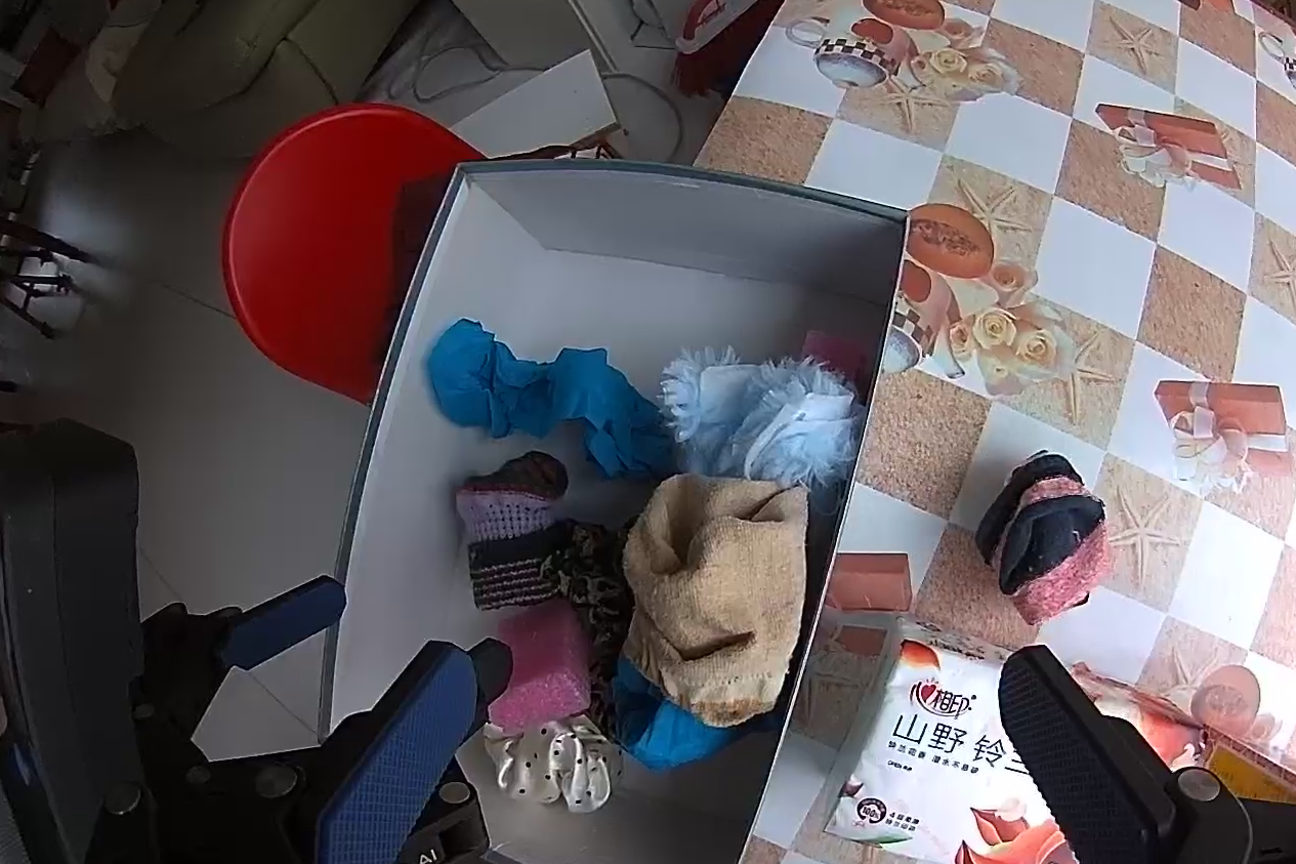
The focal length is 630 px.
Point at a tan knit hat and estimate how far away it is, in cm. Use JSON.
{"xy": [718, 549], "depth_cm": 18.5}
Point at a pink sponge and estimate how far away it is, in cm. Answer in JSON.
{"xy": [548, 642], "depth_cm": 26.4}
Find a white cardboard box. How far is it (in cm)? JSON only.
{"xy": [644, 262], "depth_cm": 33.2}
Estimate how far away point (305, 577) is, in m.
1.04
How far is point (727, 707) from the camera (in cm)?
19.8
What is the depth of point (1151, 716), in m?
0.21
